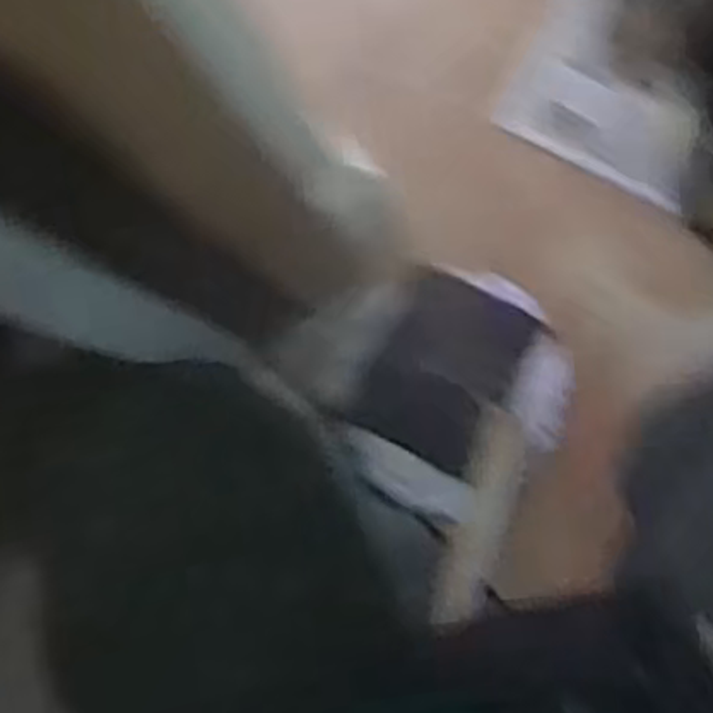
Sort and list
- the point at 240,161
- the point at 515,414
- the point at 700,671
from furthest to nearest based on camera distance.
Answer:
the point at 515,414 > the point at 700,671 > the point at 240,161

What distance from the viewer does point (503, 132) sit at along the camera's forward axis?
94.7 centimetres

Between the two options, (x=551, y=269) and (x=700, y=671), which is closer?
(x=700, y=671)

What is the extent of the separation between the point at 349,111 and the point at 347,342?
0.207 m

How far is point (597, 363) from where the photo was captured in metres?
0.928

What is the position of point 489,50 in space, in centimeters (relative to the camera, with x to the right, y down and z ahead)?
(11.1, -25.6, 95.5)

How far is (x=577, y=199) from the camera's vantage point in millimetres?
929

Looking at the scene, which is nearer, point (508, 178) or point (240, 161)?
point (240, 161)

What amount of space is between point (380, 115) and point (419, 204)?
8.4cm

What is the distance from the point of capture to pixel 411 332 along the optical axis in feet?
2.973

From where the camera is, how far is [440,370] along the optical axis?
901 millimetres

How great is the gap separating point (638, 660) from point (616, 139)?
44.9 centimetres

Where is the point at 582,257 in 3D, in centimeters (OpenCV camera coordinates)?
(18.4, -8.1, 93.0)

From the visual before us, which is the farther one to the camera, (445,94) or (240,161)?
(445,94)

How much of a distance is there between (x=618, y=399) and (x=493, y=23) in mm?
330

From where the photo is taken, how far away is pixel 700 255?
2.924ft

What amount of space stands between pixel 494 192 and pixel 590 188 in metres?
0.080

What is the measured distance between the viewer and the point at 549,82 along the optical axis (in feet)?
3.057

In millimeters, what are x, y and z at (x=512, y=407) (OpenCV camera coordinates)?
(120, 40, 890)

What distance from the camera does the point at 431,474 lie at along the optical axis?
0.904 m

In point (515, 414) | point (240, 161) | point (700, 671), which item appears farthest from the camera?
point (515, 414)

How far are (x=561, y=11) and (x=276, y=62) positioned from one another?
0.253 m

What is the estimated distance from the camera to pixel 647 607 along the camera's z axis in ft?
2.078
